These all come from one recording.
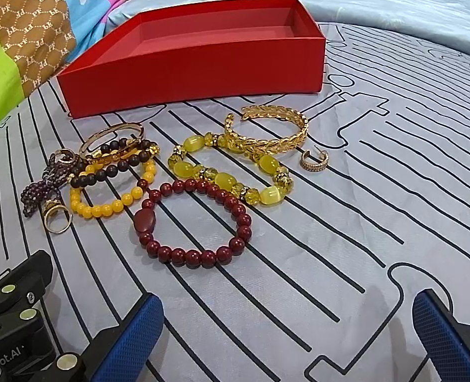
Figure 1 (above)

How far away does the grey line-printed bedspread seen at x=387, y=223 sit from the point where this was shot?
Somewhere near 0.150 meters.

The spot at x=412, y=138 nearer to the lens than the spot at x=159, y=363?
No

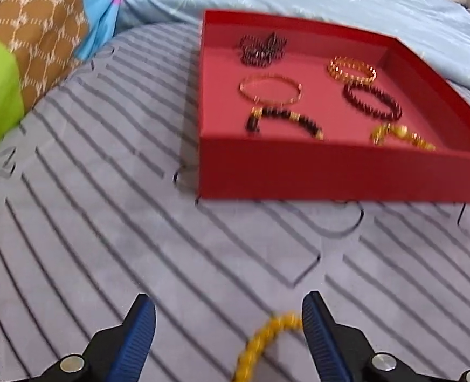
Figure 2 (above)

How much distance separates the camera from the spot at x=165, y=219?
The camera is 0.185 meters from the spot at x=165, y=219.

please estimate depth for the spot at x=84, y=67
The camera is 0.310 meters from the spot at x=84, y=67.

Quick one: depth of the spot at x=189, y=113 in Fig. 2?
Maybe 0.259 meters.

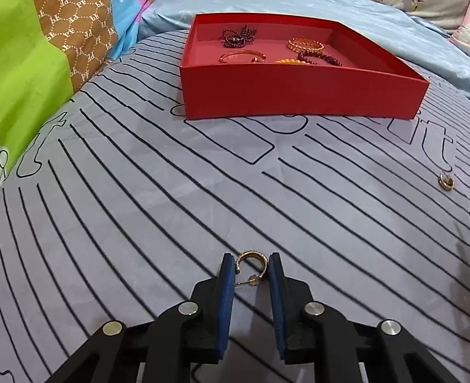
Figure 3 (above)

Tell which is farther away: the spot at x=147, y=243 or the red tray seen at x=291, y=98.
The red tray seen at x=291, y=98.

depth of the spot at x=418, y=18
0.767 meters, roughly.

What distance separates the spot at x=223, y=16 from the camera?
Approximately 0.322 meters.

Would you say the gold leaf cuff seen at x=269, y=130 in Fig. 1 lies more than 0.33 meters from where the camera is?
No

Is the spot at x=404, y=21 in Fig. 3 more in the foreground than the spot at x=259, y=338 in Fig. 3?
No

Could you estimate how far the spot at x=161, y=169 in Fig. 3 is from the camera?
The camera is 0.171 meters from the spot at x=161, y=169 in Fig. 3.

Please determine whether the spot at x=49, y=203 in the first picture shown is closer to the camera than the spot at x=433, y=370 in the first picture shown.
No

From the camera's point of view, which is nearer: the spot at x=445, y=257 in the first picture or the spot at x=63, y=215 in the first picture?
The closer one is the spot at x=445, y=257 in the first picture.

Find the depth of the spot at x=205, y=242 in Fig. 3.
It's 0.137 meters away.

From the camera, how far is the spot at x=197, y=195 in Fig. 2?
It's 0.199 meters away.

